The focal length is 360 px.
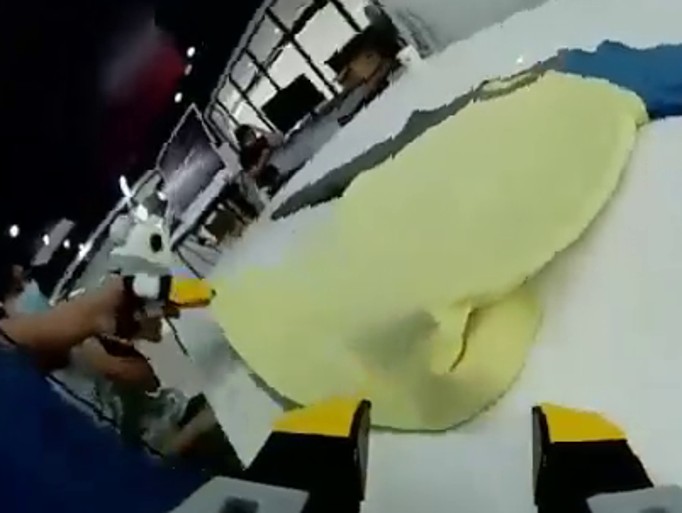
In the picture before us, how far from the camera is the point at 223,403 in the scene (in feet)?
1.032

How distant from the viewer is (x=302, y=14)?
147.96 inches

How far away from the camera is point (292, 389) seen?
233 millimetres

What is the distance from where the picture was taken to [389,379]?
184mm

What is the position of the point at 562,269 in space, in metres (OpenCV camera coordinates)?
(0.107, 0.007, 0.150)

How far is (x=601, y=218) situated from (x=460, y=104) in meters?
0.342

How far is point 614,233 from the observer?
138 mm

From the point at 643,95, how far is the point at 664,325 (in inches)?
7.31

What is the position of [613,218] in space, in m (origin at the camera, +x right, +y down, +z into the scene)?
(0.138, -0.019, 0.144)

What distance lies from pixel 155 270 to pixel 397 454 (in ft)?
1.184

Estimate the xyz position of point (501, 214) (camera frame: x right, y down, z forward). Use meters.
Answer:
(0.099, -0.026, 0.206)

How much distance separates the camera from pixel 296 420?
0.323ft

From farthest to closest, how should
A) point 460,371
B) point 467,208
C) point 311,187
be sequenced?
point 311,187 → point 467,208 → point 460,371

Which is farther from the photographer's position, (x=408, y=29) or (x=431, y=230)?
(x=408, y=29)

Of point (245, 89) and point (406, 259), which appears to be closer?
point (406, 259)

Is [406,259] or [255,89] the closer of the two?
[406,259]

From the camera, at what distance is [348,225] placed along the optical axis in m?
0.381

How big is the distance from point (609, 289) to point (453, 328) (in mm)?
76

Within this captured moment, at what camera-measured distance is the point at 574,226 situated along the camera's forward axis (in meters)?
0.152

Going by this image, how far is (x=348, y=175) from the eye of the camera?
1.830ft

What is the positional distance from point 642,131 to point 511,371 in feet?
0.605

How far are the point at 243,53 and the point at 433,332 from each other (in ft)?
19.429

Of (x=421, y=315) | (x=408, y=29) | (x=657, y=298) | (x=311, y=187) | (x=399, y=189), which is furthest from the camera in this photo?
(x=408, y=29)
